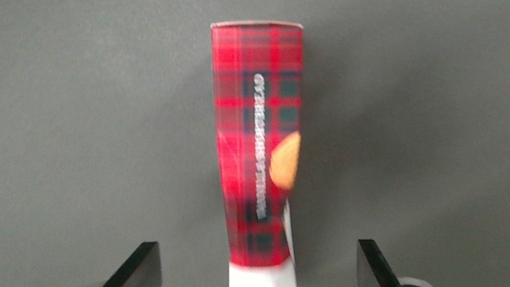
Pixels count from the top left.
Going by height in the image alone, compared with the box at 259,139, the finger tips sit lower.
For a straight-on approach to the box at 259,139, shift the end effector 0.2 centimeters to the right and 5.0 centimeters up.
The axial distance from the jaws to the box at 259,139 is 0.7 centimeters.
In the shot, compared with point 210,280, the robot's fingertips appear higher.
